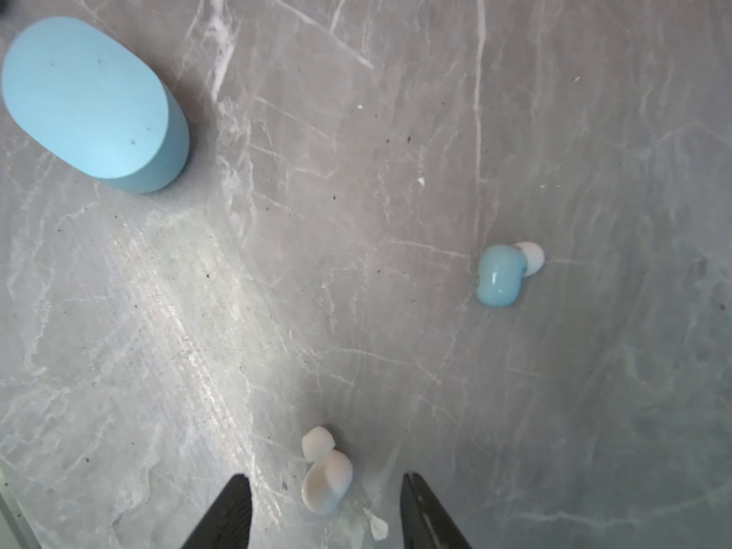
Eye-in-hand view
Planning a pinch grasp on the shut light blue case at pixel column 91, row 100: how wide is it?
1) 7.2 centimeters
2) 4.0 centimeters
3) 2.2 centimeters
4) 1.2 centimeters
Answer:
2
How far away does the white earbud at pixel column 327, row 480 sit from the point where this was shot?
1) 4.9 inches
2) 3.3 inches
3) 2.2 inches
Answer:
1
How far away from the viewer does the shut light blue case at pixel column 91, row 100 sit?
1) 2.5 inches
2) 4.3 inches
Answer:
2
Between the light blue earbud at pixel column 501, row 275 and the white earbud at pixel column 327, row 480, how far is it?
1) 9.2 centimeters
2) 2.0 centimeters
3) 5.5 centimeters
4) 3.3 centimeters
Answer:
1
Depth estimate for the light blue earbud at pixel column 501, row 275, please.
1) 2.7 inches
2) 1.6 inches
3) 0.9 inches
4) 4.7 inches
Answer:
4
